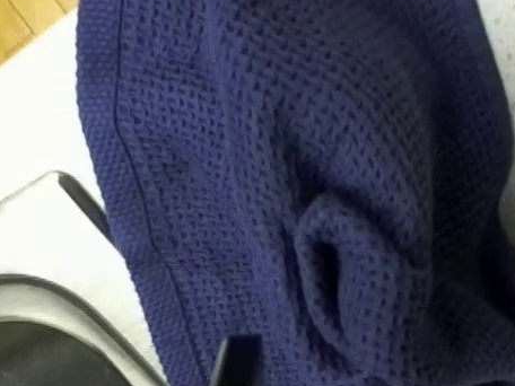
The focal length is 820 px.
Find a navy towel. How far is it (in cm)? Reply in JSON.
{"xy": [296, 112], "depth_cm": 25.5}
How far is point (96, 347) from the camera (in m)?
0.37
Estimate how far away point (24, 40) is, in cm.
118.7
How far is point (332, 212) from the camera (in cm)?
25.4
